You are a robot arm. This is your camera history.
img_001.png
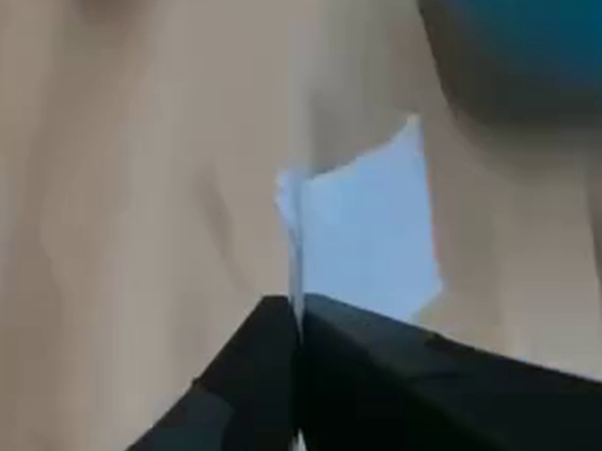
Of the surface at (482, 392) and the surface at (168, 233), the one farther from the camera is the surface at (168, 233).
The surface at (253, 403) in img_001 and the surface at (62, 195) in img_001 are 326mm apart.
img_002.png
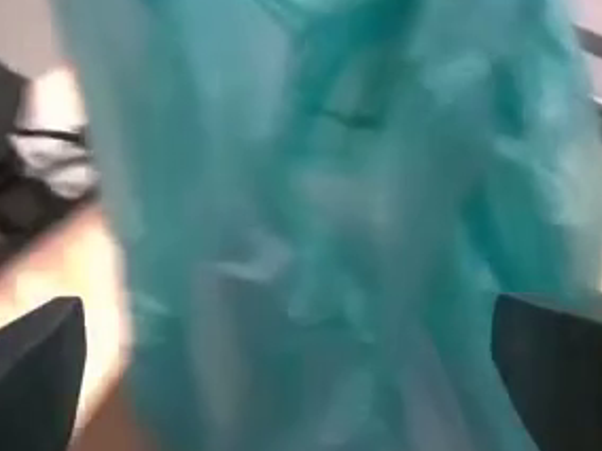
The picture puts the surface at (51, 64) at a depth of 1974mm.
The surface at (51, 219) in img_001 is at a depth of 365mm.
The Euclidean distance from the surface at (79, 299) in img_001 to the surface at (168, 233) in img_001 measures 58mm.
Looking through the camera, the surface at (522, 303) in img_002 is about 101mm away.
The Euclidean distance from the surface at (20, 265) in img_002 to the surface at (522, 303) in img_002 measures 539mm.
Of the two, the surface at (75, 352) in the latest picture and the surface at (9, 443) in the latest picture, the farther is the surface at (75, 352) in the latest picture.
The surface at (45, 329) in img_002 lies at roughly 90mm from the camera.
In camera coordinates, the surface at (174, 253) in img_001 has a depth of 353mm.
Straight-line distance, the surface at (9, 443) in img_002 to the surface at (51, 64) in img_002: 2089mm.
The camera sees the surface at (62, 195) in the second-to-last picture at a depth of 368mm.
